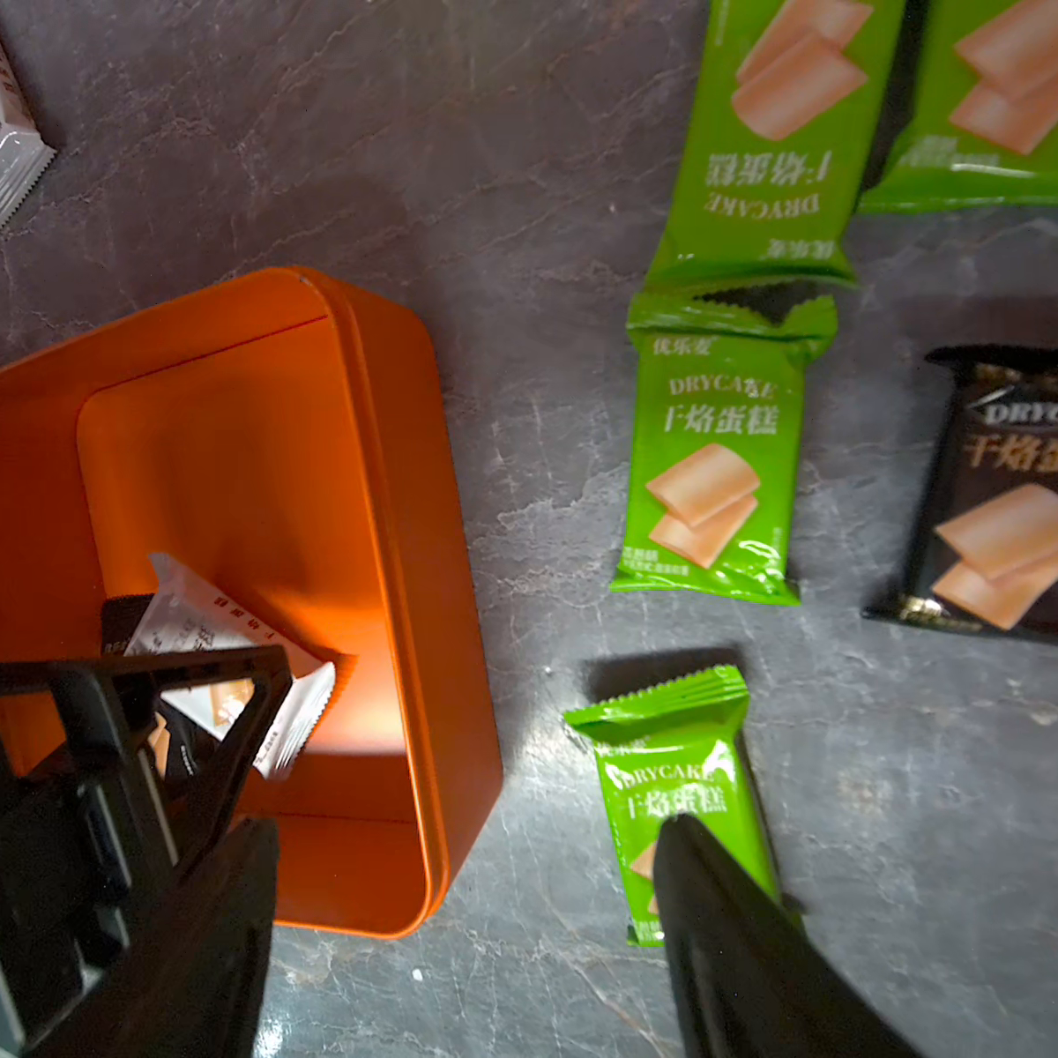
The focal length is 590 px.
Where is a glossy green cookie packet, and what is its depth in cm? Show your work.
Location: (795, 63)
Edges: (689, 129), (864, 162)
Size in the image = sqrt((864 - 689)^2 + (162 - 129)^2) = 178 px
Real size ≈ 4.3 cm
Distance = focal length * real size / size in the image = 590 * 4.3 / 178 = 14.3 cm
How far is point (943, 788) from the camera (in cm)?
16.9
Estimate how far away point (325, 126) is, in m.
0.215
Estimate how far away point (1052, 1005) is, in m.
0.165
